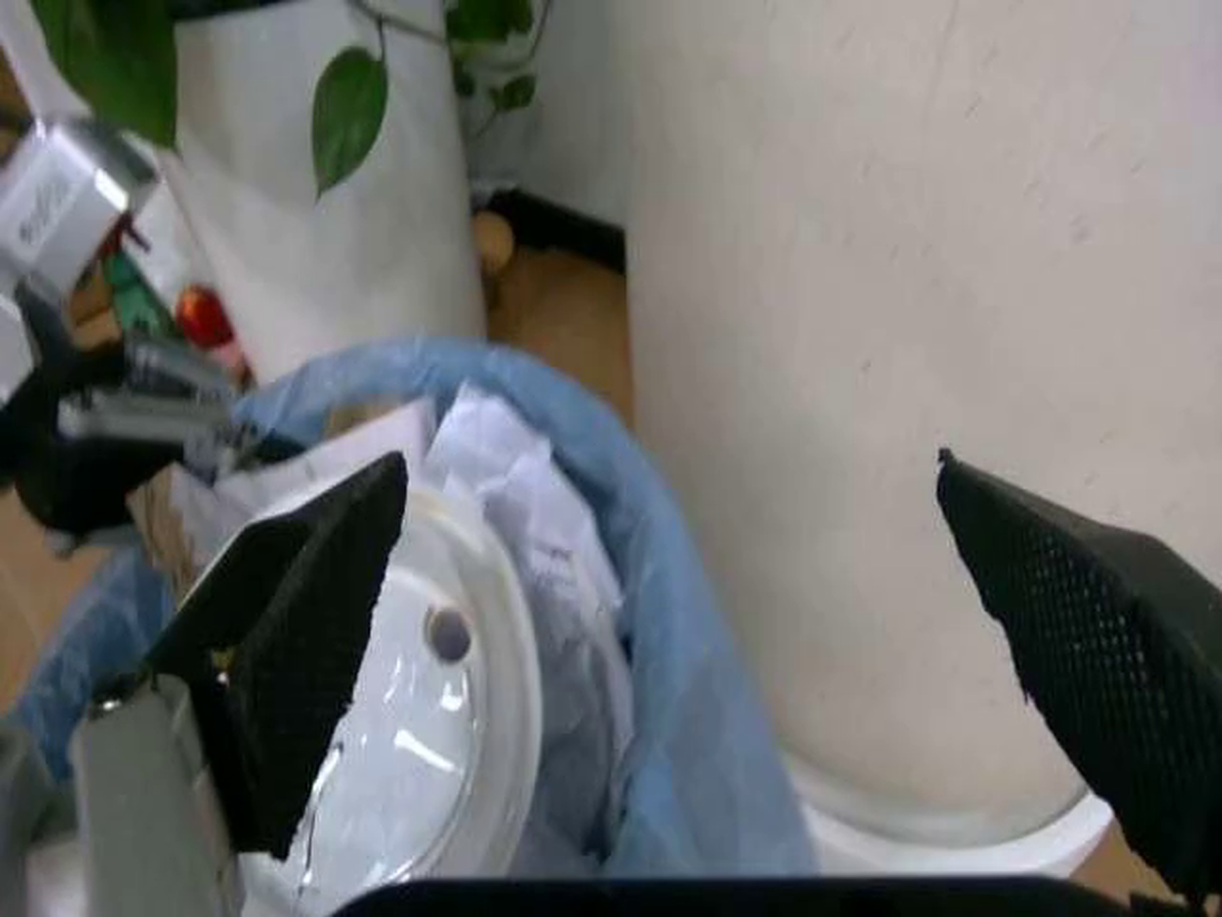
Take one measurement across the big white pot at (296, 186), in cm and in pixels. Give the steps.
Physical size ≈ 32.7 cm
Edge pixels: (181, 210), (462, 154)
Apparent size = √((462 − 181)² + (210 − 154)²) = 287 px
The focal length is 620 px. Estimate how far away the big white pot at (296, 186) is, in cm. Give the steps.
Depth = focal length × physical size / apparent size = 620 × 32.7 / 287 = 70.6 cm
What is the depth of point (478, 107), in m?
0.933
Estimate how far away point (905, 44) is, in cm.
18.8
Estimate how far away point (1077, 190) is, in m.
0.184
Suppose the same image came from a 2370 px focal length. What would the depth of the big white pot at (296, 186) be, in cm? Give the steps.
Depth = focal length × physical size / apparent size = 2370 × 32.7 / 287 = 270.0 cm
